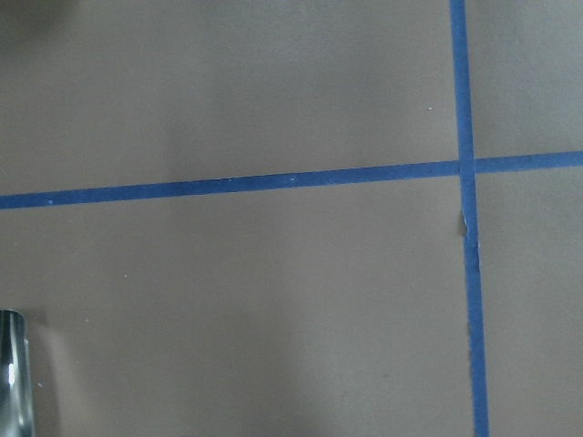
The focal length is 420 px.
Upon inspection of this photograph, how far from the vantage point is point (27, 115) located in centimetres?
29.6

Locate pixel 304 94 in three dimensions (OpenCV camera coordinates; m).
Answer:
(0.008, -0.085, 0.291)

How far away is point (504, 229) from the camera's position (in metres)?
0.288

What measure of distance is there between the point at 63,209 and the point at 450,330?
283 mm

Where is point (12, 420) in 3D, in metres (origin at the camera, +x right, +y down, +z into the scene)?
(-0.184, 0.134, 0.275)

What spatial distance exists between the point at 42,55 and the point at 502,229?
0.343 meters

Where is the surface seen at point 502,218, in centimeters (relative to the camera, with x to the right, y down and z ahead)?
(14.4, 0.1, 28.8)

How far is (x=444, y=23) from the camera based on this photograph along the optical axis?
0.944 ft

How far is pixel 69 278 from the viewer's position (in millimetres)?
297

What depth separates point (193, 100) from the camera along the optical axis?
0.293 m

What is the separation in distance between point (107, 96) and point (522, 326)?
0.329 meters

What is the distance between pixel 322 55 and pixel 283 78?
3.1cm

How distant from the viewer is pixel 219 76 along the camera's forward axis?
0.292 m

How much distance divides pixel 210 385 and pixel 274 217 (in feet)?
0.415

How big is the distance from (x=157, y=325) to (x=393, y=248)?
0.570 ft

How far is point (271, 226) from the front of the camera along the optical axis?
29.3cm

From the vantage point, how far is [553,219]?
0.287m

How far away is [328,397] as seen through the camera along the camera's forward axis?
0.962 ft
